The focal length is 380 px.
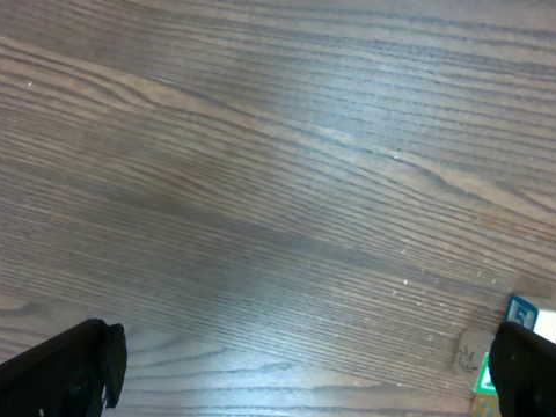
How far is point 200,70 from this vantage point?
234mm

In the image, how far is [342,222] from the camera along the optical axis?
0.827 feet

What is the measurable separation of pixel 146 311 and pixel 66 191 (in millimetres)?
94

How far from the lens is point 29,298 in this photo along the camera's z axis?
0.840ft

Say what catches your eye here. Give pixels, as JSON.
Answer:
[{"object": "white cube", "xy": [548, 330]}]

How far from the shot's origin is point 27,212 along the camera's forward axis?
24.6 centimetres

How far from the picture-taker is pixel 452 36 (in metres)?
0.23

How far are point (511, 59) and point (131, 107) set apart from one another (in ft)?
0.80

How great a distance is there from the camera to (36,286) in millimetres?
255

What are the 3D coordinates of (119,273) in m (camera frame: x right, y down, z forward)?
(-0.105, 0.044, 0.254)

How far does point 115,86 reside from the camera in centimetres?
23.4

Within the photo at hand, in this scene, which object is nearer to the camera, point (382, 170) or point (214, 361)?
point (382, 170)

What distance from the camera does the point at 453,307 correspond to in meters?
0.26

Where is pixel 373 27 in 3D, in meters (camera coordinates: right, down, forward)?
(0.060, -0.113, 0.232)

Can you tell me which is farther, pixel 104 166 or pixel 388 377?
pixel 388 377

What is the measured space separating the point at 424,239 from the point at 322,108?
113mm

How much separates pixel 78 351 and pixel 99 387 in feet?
0.05
